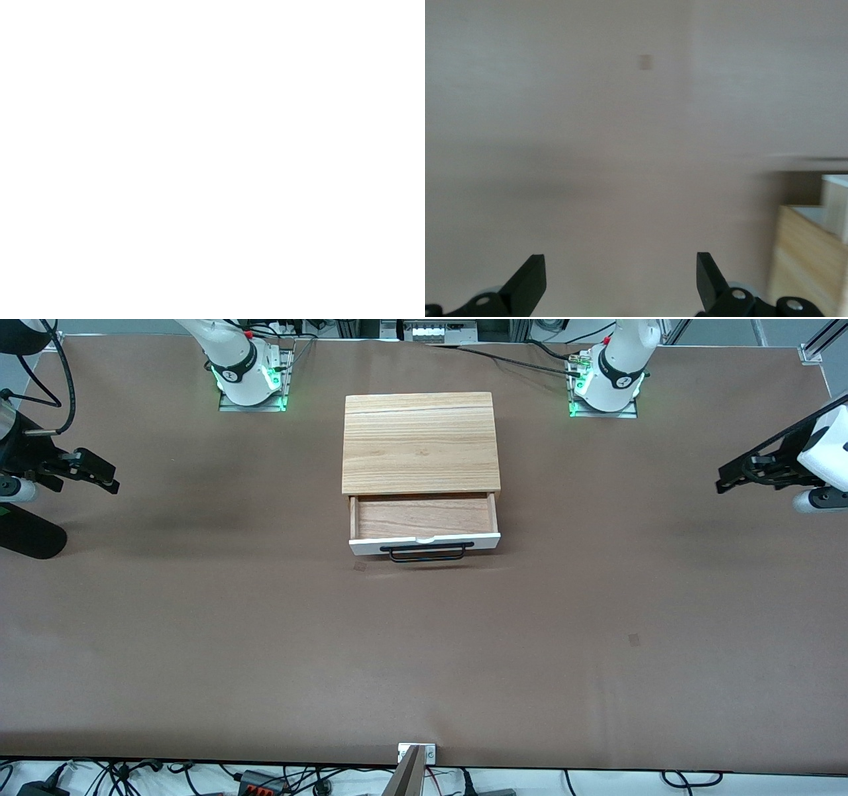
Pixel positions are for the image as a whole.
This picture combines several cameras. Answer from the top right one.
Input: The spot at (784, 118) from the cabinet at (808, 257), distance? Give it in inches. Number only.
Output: 11.3
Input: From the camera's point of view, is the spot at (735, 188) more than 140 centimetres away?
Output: No.
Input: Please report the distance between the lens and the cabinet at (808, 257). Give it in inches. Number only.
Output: 19.5
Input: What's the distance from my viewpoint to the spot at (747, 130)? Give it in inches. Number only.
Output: 22.0
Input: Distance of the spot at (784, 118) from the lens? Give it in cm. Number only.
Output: 55.2
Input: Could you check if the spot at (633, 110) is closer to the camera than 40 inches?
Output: Yes.
